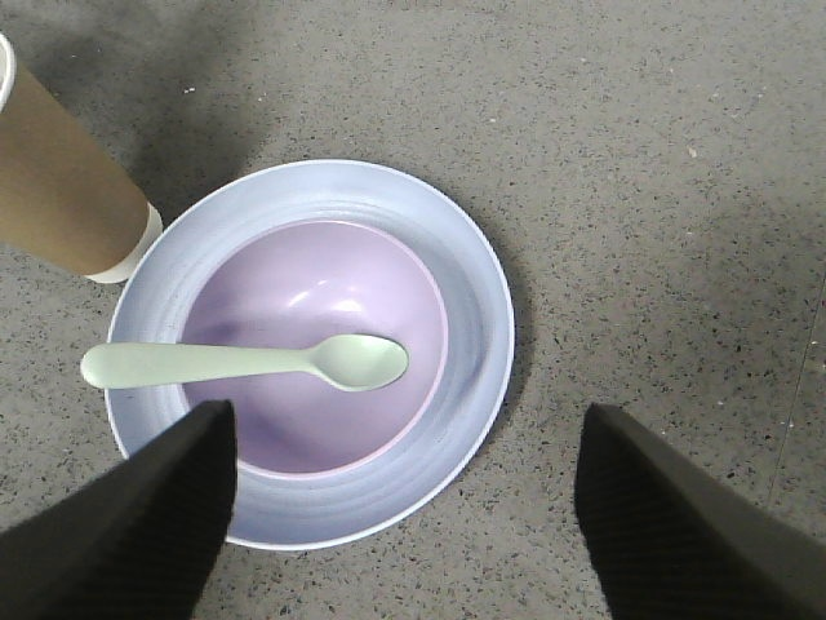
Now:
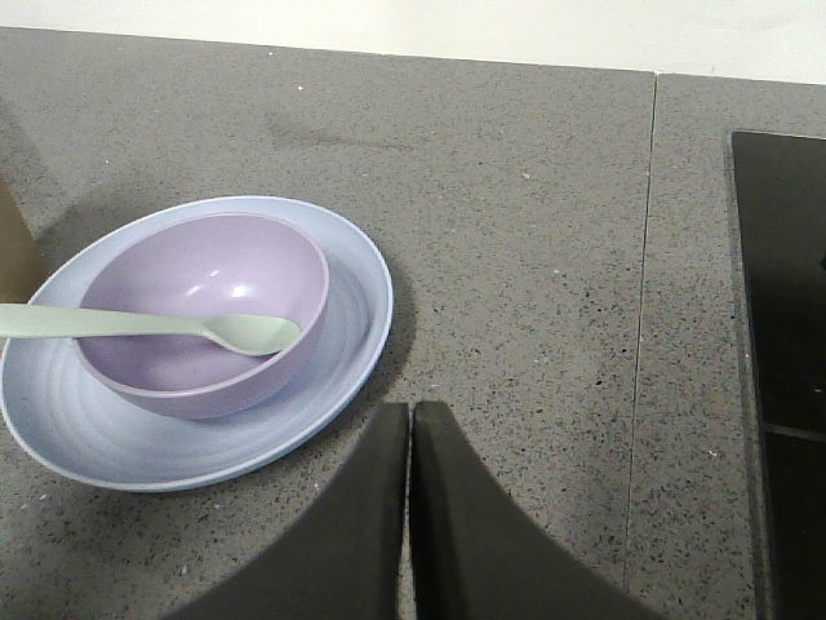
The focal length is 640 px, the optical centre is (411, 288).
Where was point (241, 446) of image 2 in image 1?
[344, 495]
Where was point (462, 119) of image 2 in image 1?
[616, 39]
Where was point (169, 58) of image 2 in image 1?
out of view
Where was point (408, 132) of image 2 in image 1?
[546, 54]
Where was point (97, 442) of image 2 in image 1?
hidden
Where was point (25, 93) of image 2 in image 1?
out of view
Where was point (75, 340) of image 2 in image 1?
[180, 385]
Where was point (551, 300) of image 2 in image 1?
[692, 349]
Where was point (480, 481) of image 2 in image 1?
on the gripper
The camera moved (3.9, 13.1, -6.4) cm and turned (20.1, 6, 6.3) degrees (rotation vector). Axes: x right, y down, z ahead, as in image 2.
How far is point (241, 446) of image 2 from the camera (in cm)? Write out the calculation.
In image 1: (344, 495)
Lens distortion: small
With the camera's turn undone = (344, 495) rotated by (-20.1, -6, -6.3) degrees = (296, 807)
Parallax in y = 807 - 446 = 361 px
Pixels from centre = 807 - 288 = 519 px
Depth = (focal length × move down - pixels from centre × move ahead) / parallax = (640 × 13.1 - 519 × (-6.4)) / 361 = (8384 - (-3321.6)) / 361 = 11705.6 / 361 = 32.4 cm
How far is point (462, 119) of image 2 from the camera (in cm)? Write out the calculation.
In image 1: (616, 39)
Lens distortion: small
With the camera's turn undone = (616, 39) rotated by (-20.1, -6, -6.3) degrees = (518, 263)
Parallax in y = 263 - 119 = 144 px
Pixels from centre = 263 - 288 = -25 px
Depth = (focal length × move down - pixels from centre × move ahead) / parallax = (640 × 13.1 - (-25) × (-6.4)) / 144 = (8384 - 160) / 144 = 8224 / 144 = 57.1 cm
